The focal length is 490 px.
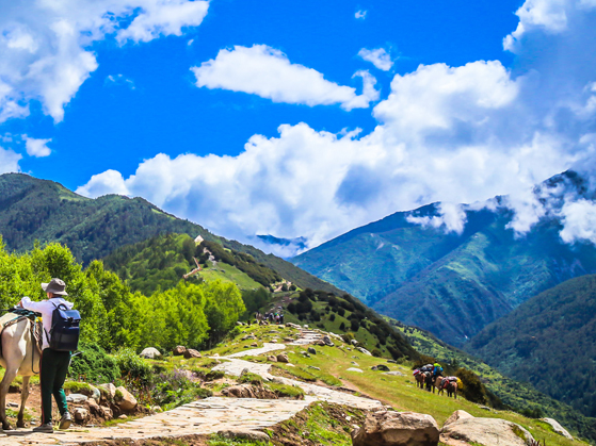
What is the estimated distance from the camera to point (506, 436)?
18.8 meters

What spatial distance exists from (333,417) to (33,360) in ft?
39.6

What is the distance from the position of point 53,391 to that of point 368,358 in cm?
5206

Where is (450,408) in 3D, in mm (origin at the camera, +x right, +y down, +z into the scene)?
(9816, 11981, 31032)

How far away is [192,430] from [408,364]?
190ft

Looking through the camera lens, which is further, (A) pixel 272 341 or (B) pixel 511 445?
(A) pixel 272 341

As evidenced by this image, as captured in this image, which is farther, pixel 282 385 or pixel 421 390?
pixel 421 390

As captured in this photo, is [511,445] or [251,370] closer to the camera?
[511,445]

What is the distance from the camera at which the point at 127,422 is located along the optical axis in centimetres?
1345

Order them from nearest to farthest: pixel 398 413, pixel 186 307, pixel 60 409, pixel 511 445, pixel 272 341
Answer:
pixel 60 409, pixel 398 413, pixel 511 445, pixel 272 341, pixel 186 307

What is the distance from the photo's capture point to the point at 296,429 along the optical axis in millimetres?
14825

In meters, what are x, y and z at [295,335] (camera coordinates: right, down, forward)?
(-0.31, 16.32, 69.52)

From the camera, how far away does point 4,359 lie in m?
10.3

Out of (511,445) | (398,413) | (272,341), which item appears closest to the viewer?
(398,413)

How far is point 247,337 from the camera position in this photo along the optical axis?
212 ft

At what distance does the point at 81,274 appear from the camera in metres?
51.7

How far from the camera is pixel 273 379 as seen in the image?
2730 centimetres

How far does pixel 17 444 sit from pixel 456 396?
119 feet

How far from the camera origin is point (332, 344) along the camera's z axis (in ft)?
216

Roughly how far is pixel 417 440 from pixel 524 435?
8664 millimetres

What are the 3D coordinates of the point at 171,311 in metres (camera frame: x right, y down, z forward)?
(-18.59, 13.04, 70.85)

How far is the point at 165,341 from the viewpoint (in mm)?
67031

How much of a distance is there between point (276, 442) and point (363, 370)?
109ft
